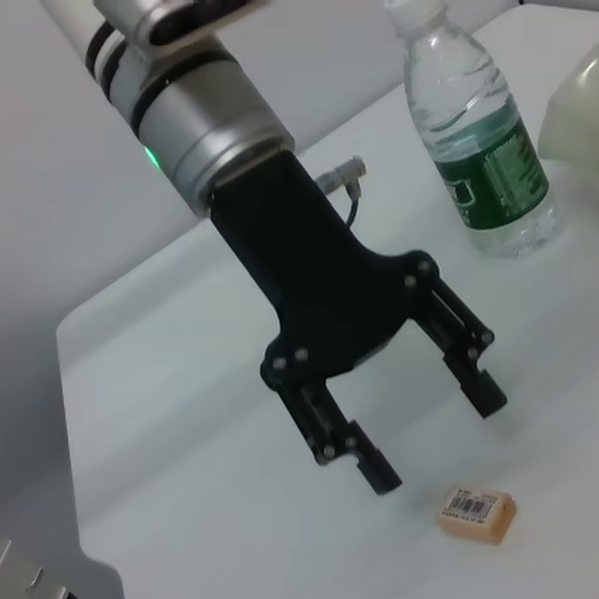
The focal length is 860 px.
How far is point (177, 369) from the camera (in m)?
0.69
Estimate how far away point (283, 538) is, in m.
0.47
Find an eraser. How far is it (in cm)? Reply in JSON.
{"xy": [478, 512], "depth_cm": 40.0}
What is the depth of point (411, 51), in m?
0.51
